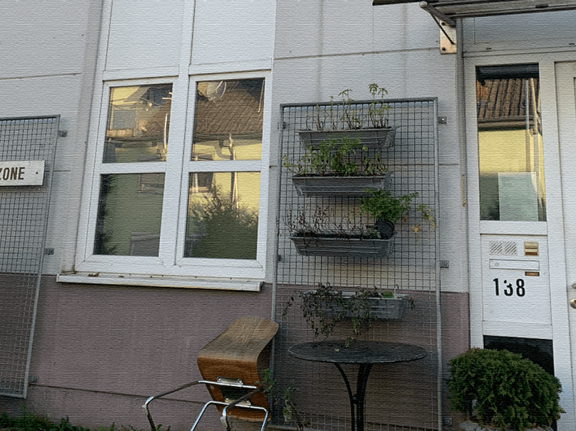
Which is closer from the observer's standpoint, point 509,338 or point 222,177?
point 509,338

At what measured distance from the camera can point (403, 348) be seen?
303cm

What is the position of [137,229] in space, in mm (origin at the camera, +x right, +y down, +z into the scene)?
(-1255, 120, 4174)

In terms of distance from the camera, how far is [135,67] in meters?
4.43

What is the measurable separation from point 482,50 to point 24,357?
4189 millimetres

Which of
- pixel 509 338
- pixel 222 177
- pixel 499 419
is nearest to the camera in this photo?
pixel 499 419

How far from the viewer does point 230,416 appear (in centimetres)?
324

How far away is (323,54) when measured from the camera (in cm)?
393

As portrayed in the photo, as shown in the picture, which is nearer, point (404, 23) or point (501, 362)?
point (501, 362)

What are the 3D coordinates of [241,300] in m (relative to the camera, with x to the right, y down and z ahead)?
(-0.34, 0.63, 3.68)

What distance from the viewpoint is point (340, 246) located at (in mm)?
3324

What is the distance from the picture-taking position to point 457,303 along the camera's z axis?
11.0 ft

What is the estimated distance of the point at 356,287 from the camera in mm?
3479

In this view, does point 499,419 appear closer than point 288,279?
Yes

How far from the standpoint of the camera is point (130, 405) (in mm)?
3750

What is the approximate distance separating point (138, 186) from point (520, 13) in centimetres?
309

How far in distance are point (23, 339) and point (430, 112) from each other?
3.60 metres

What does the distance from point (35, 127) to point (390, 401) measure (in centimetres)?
366

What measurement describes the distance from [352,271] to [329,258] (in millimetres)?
187

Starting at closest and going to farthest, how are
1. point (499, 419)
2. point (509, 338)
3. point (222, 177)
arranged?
point (499, 419)
point (509, 338)
point (222, 177)

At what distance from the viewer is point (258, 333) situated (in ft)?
11.0

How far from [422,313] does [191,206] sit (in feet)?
6.45

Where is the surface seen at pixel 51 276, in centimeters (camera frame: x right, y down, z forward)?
(-195, 51, 409)
